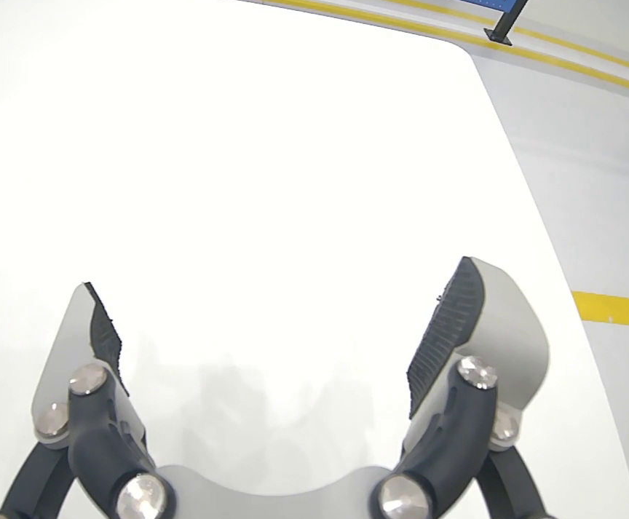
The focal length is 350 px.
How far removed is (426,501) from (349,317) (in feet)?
0.526

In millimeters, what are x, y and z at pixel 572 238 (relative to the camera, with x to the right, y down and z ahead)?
(889, -68, 1249)

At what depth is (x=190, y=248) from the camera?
222mm

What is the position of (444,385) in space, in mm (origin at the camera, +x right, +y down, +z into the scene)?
(28, 27, 79)

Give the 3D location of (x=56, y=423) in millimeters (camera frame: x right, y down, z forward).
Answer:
(-59, 38, 77)

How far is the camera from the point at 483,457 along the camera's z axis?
69 mm

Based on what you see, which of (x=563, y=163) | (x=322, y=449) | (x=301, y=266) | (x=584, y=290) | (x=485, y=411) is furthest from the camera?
(x=563, y=163)

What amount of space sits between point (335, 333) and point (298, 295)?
32 millimetres

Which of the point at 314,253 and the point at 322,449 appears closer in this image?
the point at 322,449

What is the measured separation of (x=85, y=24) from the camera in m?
0.321

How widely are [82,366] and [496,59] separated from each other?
232.0cm

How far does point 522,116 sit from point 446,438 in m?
1.919

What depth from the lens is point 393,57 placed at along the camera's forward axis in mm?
392

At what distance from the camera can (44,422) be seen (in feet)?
0.253

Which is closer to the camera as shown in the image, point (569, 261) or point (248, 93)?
point (248, 93)

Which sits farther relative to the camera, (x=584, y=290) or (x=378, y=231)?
(x=584, y=290)

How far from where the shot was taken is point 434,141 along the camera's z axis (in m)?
0.326

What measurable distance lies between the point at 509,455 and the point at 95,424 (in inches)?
3.53

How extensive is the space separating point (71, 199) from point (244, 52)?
0.227 metres

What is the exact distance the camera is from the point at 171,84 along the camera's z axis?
0.299m

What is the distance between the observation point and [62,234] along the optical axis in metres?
0.208

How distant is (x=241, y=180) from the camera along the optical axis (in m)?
0.258

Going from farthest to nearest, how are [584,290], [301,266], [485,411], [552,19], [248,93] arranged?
[552,19] > [584,290] > [248,93] > [301,266] > [485,411]
